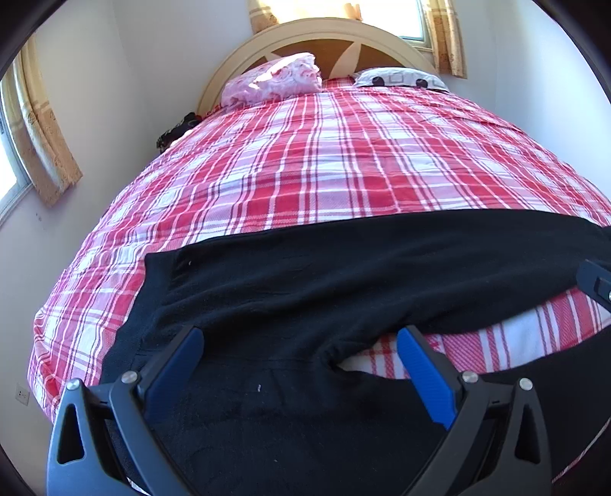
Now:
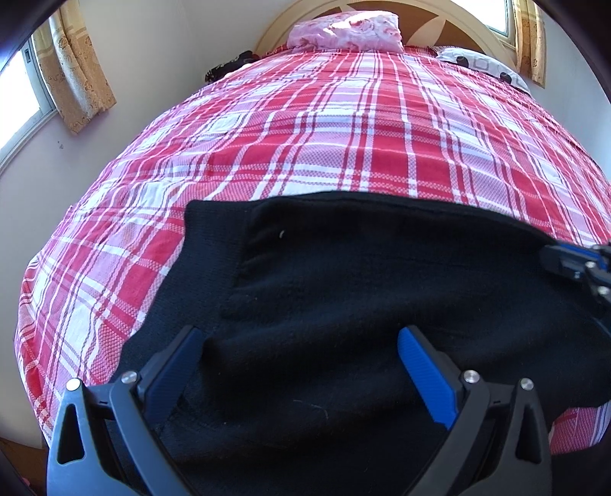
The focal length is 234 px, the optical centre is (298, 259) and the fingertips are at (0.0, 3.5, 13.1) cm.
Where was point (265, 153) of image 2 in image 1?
[189, 218]
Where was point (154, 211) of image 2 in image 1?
[128, 264]
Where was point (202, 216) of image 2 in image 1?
[153, 261]
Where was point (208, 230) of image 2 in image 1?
[156, 267]
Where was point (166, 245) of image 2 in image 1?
[137, 281]
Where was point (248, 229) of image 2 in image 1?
[174, 263]
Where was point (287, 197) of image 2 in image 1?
[197, 243]
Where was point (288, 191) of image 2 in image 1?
[199, 239]
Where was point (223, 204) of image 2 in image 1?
[162, 253]
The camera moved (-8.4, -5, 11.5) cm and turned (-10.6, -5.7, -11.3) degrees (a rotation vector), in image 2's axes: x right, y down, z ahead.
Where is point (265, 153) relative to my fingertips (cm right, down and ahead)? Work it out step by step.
Match in image 1: (189, 218)
Lens distortion: too large to triangulate
Depth: about 21.0 cm
Right of the camera: about -3.2 cm
Down from the camera: about -10.3 cm
Offset = (right, down, depth) - fingertips = (-3.2, -10.3, 21.0) - (0.0, 3.5, 13.1) = (-3.2, -13.8, 7.9) cm
Would the fingertips close on that exact spot? no
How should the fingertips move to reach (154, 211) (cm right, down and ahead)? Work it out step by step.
Match in image 1: (128, 264)
Lens distortion: too large to triangulate
Depth: about 19.0 cm
Right of the camera: about -13.9 cm
Down from the camera: about -4.7 cm
Offset = (right, down, depth) - fingertips = (-13.9, -4.7, 19.0) - (0.0, 3.5, 13.1) = (-13.9, -8.2, 5.9) cm
Would the fingertips close on that exact spot? no
